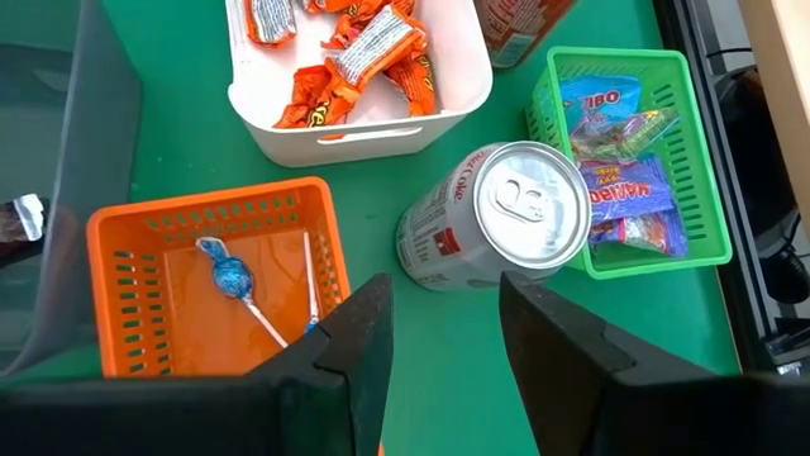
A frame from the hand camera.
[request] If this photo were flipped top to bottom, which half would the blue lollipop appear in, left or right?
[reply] left
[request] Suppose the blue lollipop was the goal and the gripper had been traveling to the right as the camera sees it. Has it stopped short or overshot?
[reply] overshot
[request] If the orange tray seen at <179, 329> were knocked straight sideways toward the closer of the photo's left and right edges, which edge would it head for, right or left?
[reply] left
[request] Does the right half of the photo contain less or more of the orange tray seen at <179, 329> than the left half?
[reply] less
